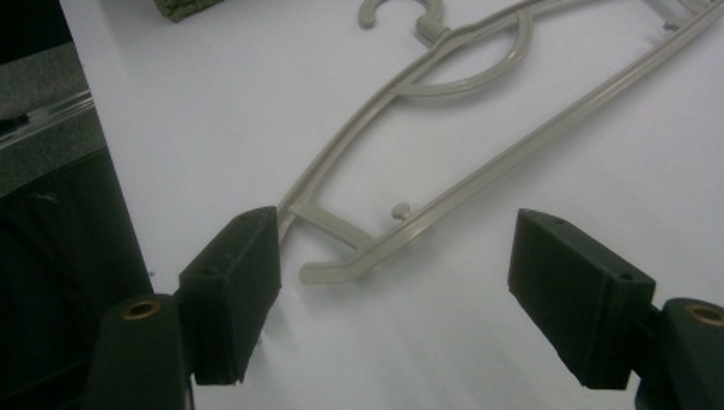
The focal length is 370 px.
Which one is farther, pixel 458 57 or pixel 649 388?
pixel 458 57

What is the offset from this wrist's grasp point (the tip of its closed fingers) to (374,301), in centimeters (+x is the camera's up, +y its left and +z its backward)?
(-4.2, 0.2, -7.5)

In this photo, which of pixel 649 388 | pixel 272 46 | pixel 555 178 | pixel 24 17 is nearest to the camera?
pixel 649 388

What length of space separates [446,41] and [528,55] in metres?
0.058

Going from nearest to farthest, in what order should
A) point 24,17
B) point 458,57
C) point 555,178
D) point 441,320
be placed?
point 441,320
point 555,178
point 458,57
point 24,17

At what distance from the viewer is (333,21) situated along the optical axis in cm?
29.1

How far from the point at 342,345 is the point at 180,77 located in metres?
0.228

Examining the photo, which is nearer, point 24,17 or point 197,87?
point 197,87

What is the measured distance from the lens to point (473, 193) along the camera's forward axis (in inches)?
7.61

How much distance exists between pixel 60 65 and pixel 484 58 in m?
1.582

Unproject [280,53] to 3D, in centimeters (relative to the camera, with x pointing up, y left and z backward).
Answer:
(11.4, 6.1, -27.8)

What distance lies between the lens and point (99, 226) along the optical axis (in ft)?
1.018

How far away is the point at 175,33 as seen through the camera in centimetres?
30.0

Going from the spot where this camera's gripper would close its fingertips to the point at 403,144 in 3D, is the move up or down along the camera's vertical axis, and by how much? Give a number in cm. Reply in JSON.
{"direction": "up", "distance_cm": 4.4}

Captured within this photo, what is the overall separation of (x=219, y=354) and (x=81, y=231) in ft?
1.040

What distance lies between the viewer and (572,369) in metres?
0.076

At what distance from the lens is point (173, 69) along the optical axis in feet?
0.920

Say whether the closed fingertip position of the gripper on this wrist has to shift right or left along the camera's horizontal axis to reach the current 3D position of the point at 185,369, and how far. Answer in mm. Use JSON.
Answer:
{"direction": "left", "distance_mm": 34}

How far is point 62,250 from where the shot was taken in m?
0.296

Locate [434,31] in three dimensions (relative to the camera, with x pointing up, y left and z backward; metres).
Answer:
(0.124, -0.052, -0.264)

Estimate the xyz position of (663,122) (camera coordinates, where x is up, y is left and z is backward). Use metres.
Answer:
(0.050, -0.182, -0.222)

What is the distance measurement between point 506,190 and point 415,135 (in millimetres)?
64

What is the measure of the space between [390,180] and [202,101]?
149 mm

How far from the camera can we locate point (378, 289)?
0.190 metres

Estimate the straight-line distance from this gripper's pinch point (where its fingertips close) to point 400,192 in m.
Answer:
0.104

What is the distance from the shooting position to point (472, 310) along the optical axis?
0.594ft
